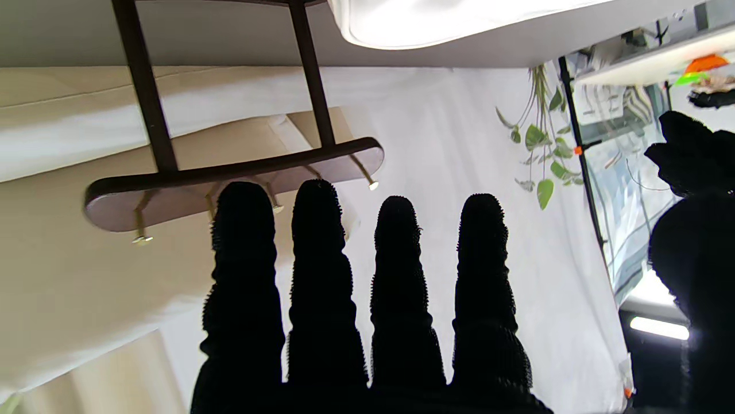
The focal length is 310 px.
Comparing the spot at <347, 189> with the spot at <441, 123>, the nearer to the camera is the spot at <347, 189>.
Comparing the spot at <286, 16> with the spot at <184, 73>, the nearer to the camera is the spot at <286, 16>.
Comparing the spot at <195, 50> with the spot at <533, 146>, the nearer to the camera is the spot at <195, 50>.
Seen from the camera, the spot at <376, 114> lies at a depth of 57.4 centimetres.
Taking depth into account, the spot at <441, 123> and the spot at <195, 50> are 47.0 centimetres apart.
